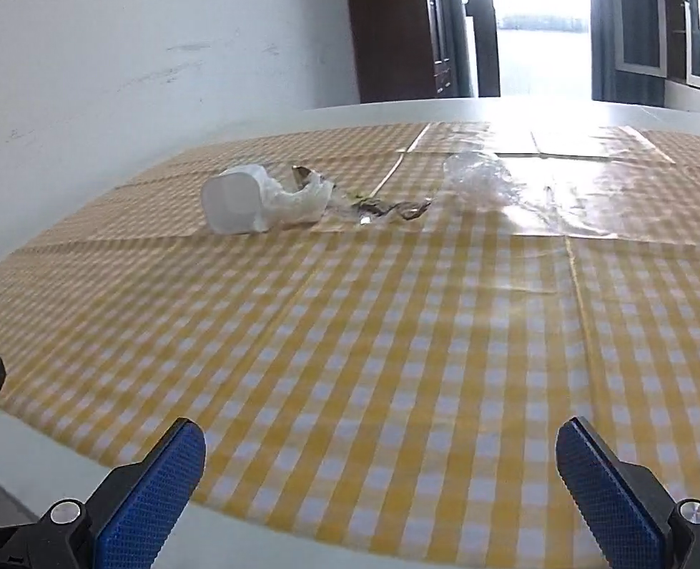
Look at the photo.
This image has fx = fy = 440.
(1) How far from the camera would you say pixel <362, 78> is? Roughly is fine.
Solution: 2.4 m.
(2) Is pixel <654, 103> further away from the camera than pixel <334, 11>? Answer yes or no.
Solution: Yes.
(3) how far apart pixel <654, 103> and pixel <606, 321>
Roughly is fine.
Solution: 3.3 m.
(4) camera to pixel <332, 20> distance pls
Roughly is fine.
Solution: 2.0 m.
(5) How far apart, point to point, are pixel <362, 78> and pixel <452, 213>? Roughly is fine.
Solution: 2.3 m.
